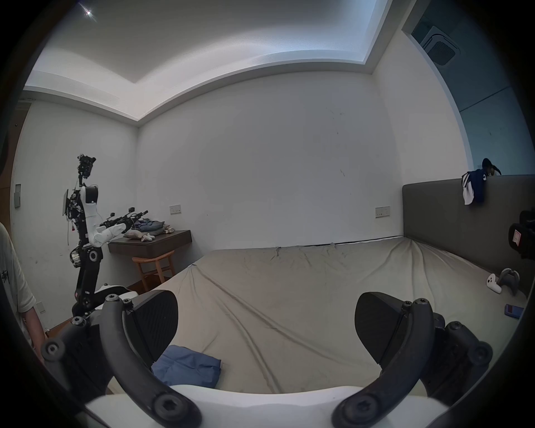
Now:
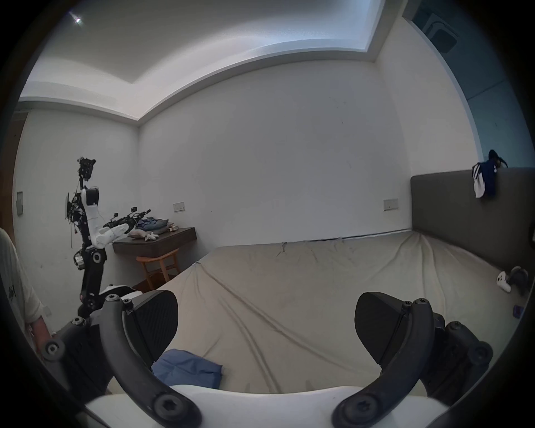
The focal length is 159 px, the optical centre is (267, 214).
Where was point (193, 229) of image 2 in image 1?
[189, 232]
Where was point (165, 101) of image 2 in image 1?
[166, 103]
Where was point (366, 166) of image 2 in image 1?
[359, 174]
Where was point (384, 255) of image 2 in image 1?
[375, 260]
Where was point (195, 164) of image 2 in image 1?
[193, 168]
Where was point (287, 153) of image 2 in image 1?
[283, 160]
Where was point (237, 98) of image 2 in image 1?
[237, 104]
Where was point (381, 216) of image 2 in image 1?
[372, 223]
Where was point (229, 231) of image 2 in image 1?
[224, 235]
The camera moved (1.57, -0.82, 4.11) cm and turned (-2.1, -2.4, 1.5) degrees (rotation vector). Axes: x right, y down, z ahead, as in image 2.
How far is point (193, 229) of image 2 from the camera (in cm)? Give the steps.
Match in image 1: (189, 232)
Lens distortion: too large to triangulate
Depth ≈ 160.5 cm
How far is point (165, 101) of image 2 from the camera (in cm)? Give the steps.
Match in image 1: (166, 103)
Lens distortion: too large to triangulate
Depth ≈ 137.8 cm
